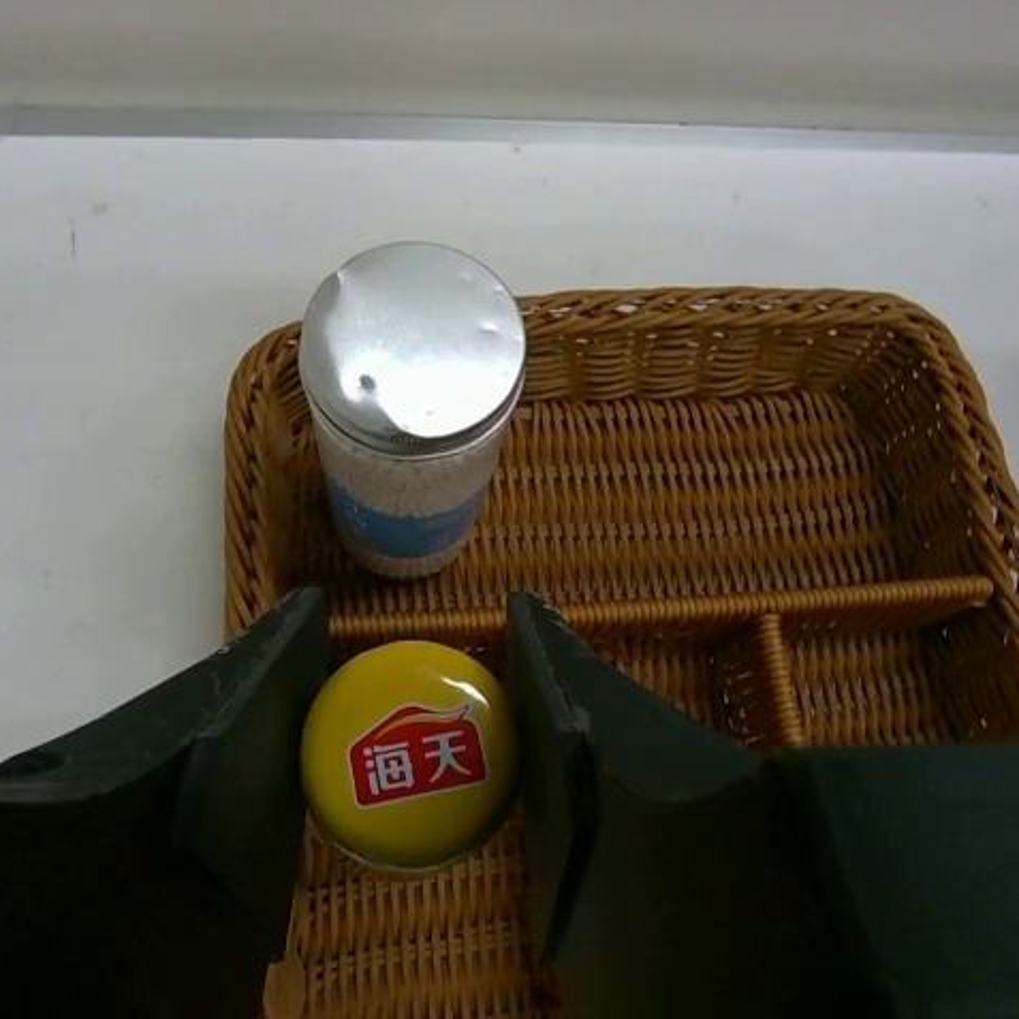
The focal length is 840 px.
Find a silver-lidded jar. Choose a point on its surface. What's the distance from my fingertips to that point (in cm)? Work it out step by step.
Where the fingertips would meet: at (414, 611), depth: about 14.9 cm
Silver-lidded jar: at (411, 336), depth: about 21.4 cm
Ahead = object depth - fingertip depth = 21.4 - 14.9 = 6.5 cm
Right of the fingertips: about -0.3 cm
Down from the fingertips: about -6.3 cm
Distance = sqrt(ahead^2 + right^2 + down^2) = sqrt(6.5^2 + (-0.3)^2 + (-6.3)^2) = 9.1 cm
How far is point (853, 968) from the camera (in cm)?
2.9
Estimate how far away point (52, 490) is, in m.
0.361
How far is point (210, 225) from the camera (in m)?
0.411
